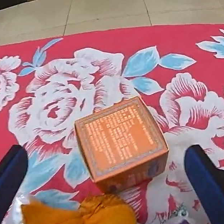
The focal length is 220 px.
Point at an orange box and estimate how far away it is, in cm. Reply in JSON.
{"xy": [121, 142], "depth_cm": 12.5}
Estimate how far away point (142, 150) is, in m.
0.121
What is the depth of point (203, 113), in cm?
17.4
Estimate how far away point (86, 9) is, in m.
1.379
